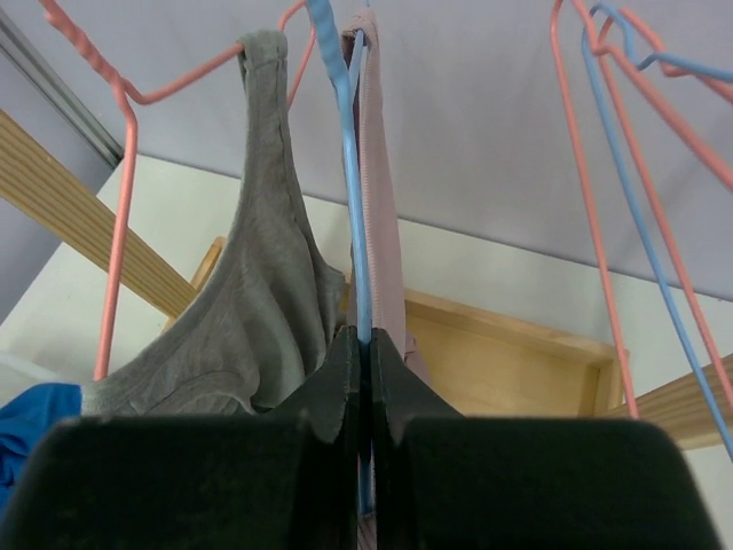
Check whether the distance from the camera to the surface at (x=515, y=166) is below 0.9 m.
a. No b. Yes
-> b. Yes
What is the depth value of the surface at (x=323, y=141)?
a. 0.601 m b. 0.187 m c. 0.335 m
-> a. 0.601 m
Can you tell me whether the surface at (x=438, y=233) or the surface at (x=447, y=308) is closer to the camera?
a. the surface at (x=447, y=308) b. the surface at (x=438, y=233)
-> a. the surface at (x=447, y=308)
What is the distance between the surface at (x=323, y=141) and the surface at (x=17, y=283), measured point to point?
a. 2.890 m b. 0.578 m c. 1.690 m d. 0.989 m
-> b. 0.578 m
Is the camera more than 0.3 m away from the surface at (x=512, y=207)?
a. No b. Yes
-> b. Yes
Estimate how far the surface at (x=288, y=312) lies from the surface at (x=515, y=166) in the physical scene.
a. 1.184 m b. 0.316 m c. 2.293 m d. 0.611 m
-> b. 0.316 m
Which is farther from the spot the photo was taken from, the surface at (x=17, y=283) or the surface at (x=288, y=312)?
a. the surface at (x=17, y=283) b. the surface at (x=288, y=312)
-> a. the surface at (x=17, y=283)
